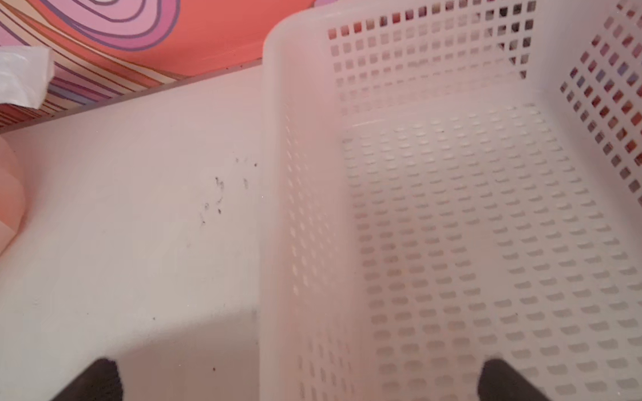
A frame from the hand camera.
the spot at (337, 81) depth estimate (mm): 337
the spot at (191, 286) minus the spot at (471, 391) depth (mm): 69
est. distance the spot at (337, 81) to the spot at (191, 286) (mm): 205
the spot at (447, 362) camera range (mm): 253
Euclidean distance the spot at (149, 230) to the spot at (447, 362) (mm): 265
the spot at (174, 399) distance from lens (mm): 271
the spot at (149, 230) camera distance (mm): 350
